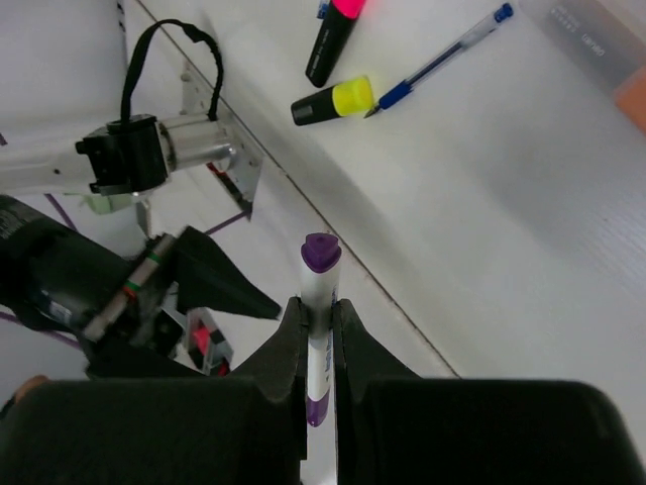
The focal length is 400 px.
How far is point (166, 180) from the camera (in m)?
0.476
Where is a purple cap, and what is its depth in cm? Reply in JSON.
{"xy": [321, 252], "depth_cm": 12.1}
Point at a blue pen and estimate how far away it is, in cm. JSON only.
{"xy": [492, 22], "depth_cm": 23.6}
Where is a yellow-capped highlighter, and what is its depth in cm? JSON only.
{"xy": [341, 100], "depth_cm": 33.6}
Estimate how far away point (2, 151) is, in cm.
42.0
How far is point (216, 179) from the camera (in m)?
0.607
